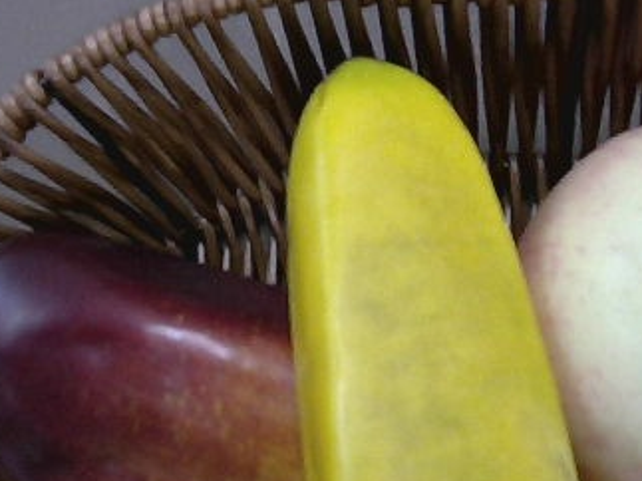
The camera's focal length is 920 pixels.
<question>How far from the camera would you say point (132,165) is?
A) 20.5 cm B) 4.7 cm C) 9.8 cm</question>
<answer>A</answer>
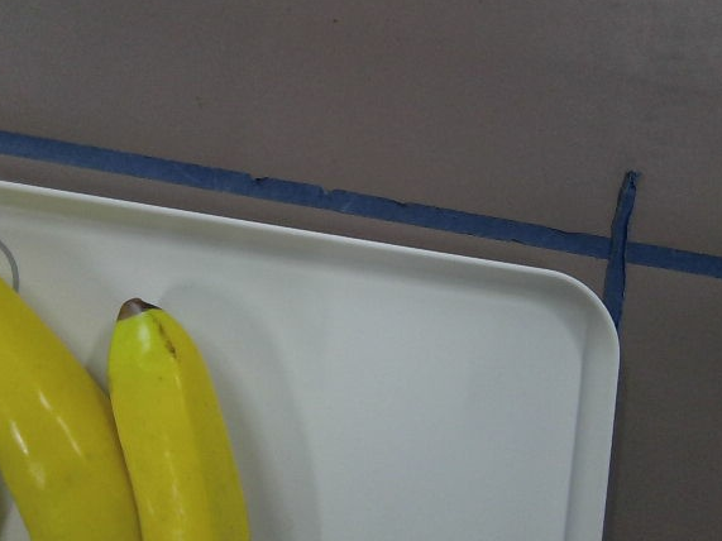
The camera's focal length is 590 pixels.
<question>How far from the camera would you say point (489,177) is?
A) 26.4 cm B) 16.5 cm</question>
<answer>A</answer>
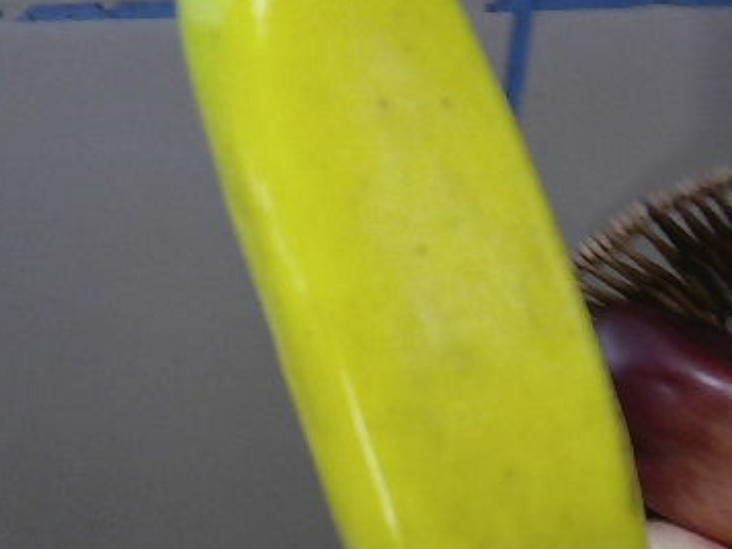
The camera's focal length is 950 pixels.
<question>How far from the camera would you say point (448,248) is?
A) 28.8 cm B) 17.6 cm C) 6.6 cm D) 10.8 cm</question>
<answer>D</answer>
